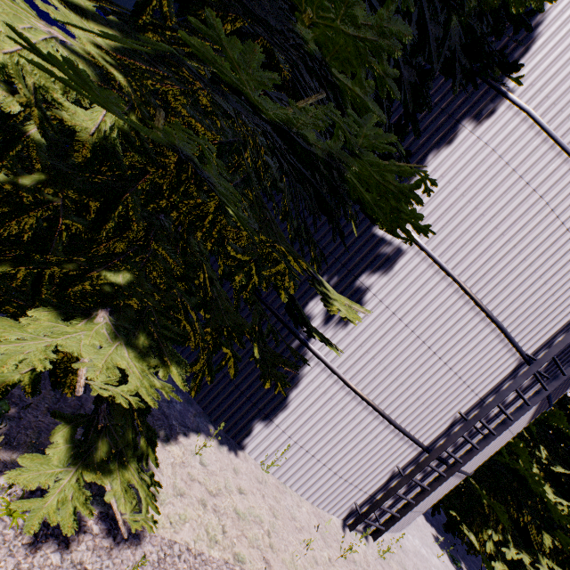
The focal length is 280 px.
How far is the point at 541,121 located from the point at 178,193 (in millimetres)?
6719

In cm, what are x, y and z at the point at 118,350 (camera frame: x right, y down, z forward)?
(-158, 62, 270)

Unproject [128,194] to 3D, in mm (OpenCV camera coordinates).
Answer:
(-1897, -1097, 3459)

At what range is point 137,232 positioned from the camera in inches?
159

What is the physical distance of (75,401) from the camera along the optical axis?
14.8 ft

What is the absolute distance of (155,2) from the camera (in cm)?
314

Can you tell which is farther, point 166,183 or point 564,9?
point 564,9

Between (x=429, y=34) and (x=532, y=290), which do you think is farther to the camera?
(x=532, y=290)

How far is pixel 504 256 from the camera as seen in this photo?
5.75 meters

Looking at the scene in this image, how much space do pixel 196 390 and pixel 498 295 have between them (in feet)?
20.1

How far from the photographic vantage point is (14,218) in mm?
2910

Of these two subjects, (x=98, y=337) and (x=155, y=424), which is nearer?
(x=98, y=337)

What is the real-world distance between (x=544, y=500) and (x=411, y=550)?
528 cm

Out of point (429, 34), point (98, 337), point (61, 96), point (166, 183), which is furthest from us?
point (429, 34)

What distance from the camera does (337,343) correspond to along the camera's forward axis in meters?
6.10

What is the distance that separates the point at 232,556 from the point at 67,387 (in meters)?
3.64

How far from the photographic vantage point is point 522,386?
6.85 metres

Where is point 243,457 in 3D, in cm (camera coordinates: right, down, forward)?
(-92, 381, 631)

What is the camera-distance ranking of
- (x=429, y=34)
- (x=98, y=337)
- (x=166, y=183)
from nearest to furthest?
1. (x=98, y=337)
2. (x=166, y=183)
3. (x=429, y=34)

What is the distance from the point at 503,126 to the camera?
5480mm

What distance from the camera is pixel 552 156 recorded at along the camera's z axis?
5465mm

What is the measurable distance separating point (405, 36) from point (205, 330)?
14.0 feet

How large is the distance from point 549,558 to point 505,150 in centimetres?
1563
